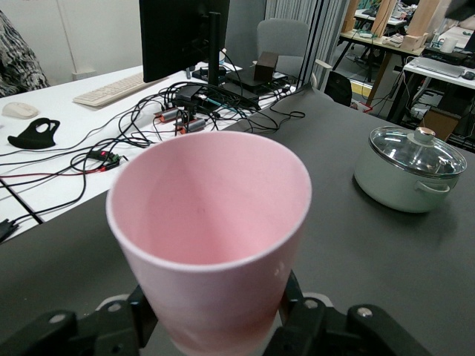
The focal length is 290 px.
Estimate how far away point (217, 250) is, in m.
0.166
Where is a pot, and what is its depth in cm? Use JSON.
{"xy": [408, 170], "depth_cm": 66.3}
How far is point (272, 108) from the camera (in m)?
1.159
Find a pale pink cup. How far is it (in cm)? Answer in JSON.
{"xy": [208, 208], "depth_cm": 14.7}
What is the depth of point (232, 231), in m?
0.156
